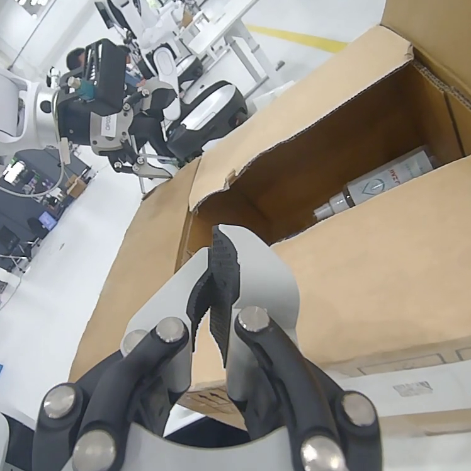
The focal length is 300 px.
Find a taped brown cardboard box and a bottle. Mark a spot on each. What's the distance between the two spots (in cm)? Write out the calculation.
Taped brown cardboard box: pixel (435, 271), depth ≈ 13.2 cm
Bottle: pixel (415, 163), depth ≈ 30.0 cm
Offset in the image plane ≈ 14.9 cm
Depth offset = 30.0 - 13.2 = 16.8 cm
Straight-line distance = √(offset in the image plane² + depth offset²) = √(14.9² + 16.8²) = 22.5 cm
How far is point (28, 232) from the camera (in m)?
4.658
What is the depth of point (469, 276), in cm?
11.9
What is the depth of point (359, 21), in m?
1.986
